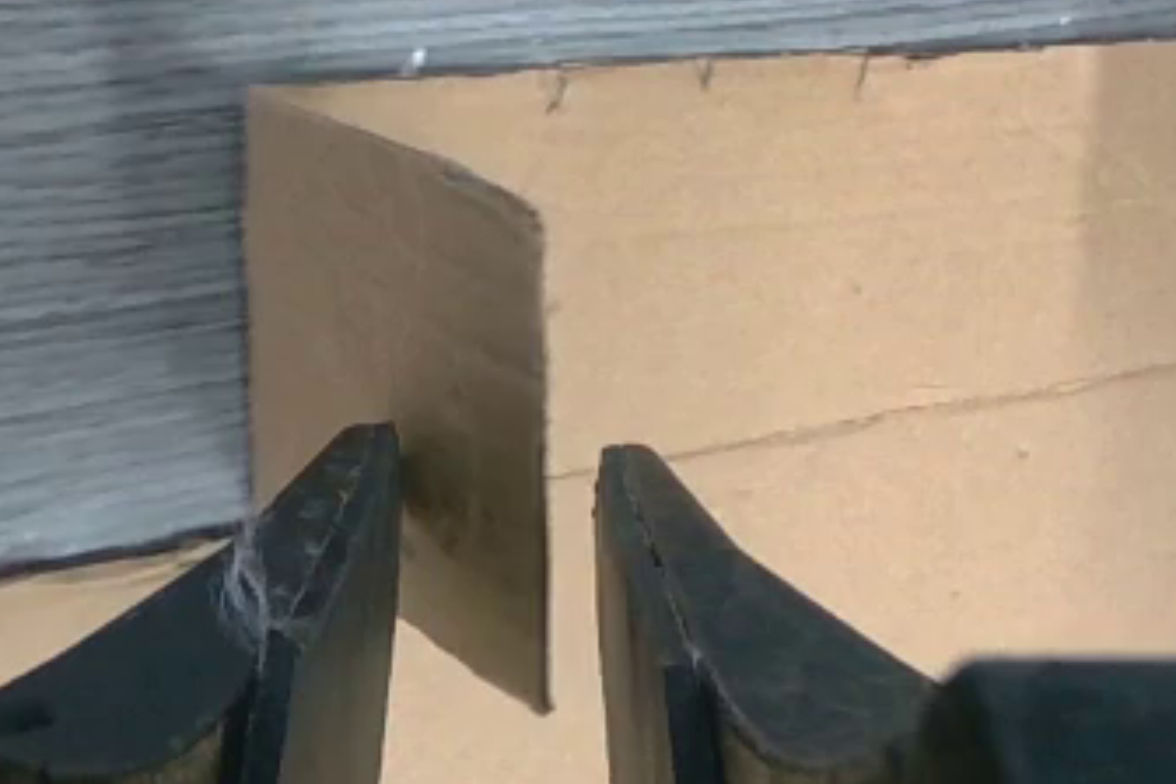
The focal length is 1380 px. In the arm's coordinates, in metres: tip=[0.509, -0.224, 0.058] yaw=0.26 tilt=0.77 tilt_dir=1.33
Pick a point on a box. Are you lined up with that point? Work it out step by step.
Box: pixel (1048, 351)
Where the gripper would land if lowered straight down: (482, 445)
Offset right in the image ≈ 0.124 m
Offset up in the image ≈ -0.012 m (measured in the arm's xy plane; from this camera angle, the point appears above the landing spot)
Image right, in the arm's axes = (cos(yaw), sin(yaw)) = (cos(0.26), sin(0.26)) = (0.966, 0.257)
Image up, in the arm's axes = (-sin(yaw), cos(yaw)) = (-0.257, 0.966)
Move = offset right · image right + offset up · image up = 0.124 · (0.966, 0.257) + (-0.012) · (-0.257, 0.966) = (0.123, 0.020) m
New position = tip + move = (0.509, -0.224) + (0.123, 0.020) = (0.632, -0.204) m
Distance to move = √(0.123² + 0.020²) = 0.125 m
Lined up (within 0.02 m)? 0.125 ≥ 0.02, so no
